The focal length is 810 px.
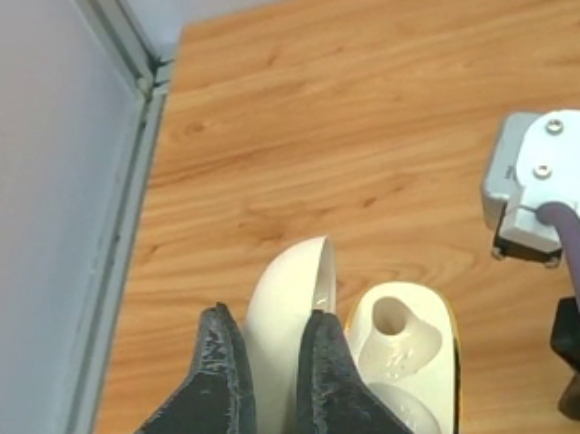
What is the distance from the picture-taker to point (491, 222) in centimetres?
28.9

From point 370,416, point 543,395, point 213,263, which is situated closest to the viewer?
point 370,416

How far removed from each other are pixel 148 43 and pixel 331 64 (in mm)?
219

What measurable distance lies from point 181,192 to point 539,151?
37.2cm

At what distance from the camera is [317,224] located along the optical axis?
1.787 feet

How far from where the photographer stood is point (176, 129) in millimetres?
666

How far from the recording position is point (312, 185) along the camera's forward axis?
0.572 m

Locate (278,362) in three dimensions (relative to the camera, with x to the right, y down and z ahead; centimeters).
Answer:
(-0.2, 2.1, 11.4)

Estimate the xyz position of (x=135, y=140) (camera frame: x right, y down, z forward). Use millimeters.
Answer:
(-137, -67, 715)

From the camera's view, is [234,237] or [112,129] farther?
[112,129]

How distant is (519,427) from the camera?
1.340 feet

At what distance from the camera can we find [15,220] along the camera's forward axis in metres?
0.564

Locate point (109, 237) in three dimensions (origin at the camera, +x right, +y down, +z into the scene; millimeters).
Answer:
(-145, 17, 645)

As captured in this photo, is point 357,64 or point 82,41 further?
point 82,41

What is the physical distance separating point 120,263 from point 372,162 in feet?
0.668

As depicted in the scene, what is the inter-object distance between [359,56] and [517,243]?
1.292 feet

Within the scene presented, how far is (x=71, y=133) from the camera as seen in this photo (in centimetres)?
65.5

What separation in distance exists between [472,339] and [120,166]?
369 mm

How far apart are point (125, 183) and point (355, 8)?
245mm

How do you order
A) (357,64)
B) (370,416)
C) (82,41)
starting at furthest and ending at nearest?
(82,41) → (357,64) → (370,416)

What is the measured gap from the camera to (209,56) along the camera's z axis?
717 millimetres

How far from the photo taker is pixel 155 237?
0.591 metres
